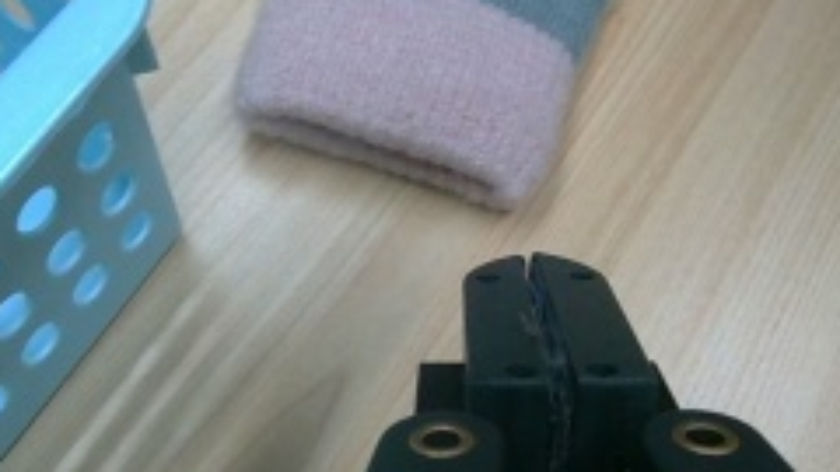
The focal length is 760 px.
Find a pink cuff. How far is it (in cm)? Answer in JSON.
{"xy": [400, 78], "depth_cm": 18.9}
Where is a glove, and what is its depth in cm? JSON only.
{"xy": [432, 12], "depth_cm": 19.8}
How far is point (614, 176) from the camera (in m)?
0.210
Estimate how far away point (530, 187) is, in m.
0.201
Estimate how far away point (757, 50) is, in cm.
23.3
